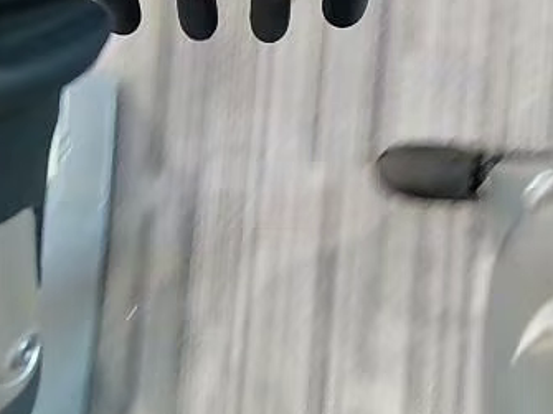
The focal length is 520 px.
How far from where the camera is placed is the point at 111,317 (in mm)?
713

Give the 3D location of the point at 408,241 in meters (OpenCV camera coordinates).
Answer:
(0.150, 0.038, 0.619)

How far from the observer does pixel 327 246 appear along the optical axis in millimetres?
640

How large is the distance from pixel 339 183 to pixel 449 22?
22.5cm

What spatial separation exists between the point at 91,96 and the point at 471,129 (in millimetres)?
447

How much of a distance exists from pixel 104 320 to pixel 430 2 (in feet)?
1.912

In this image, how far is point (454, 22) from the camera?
23.71 inches

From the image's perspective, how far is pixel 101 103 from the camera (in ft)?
2.047

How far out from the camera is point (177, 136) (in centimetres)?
68.1

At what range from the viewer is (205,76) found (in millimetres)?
669

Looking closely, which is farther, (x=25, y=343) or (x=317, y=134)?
(x=317, y=134)

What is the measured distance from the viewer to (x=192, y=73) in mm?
673

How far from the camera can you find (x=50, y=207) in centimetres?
55.1

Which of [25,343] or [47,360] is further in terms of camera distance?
[47,360]

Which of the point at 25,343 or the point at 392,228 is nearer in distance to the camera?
the point at 25,343

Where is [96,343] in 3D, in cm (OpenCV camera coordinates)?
(-24.9, 18.8, 71.9)

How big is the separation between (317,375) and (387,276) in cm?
14.6

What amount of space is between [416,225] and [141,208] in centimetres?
35.4

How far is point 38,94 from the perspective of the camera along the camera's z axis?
0.061m

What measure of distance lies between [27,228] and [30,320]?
1.8cm

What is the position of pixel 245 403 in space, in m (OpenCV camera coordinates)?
(-0.041, 0.242, 0.672)
